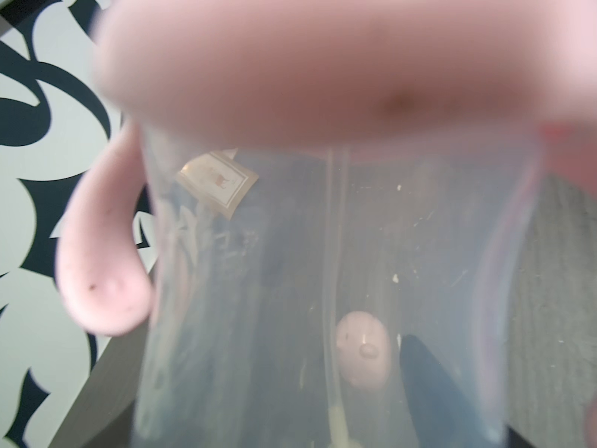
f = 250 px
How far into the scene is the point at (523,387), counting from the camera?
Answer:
0.216 m
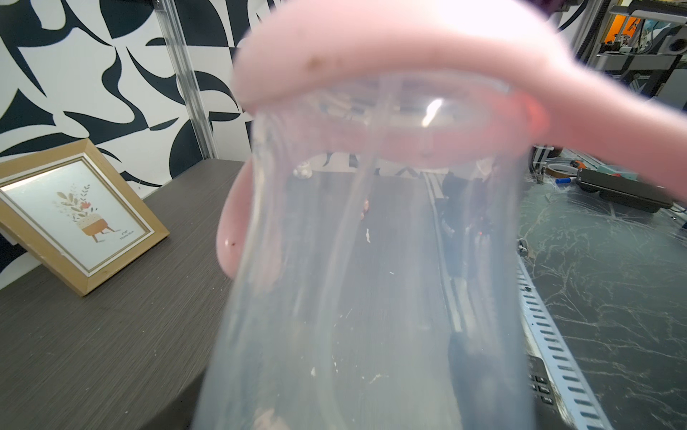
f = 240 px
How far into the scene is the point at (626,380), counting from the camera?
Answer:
0.282 m
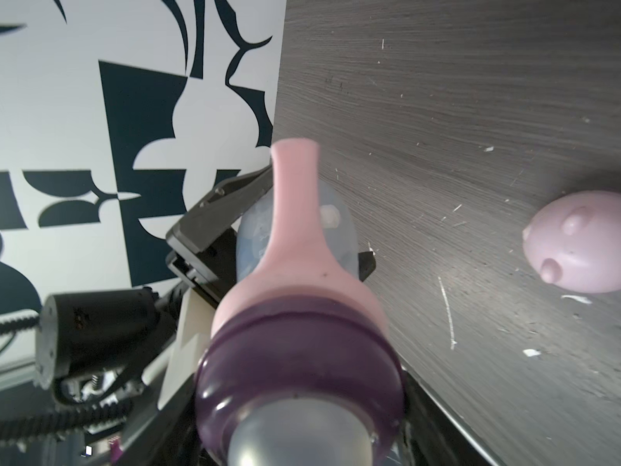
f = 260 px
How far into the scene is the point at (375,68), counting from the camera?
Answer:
0.339 m
